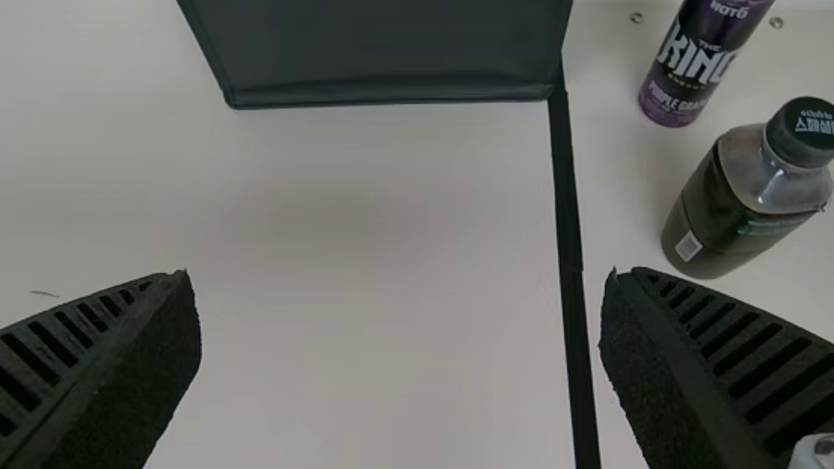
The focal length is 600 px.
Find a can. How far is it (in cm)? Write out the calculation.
Position in the image: (708, 30)
Edge pixels: (679, 10), (738, 50)
Apparent size = √((738 − 679)² + (50 − 10)²) = 71 px
True size ≈ 5.2 cm
Depth = focal length × true size / apparent size = 600 × 5.2 / 71 = 43.9 cm
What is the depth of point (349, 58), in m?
0.477
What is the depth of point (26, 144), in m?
0.510
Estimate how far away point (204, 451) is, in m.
0.406
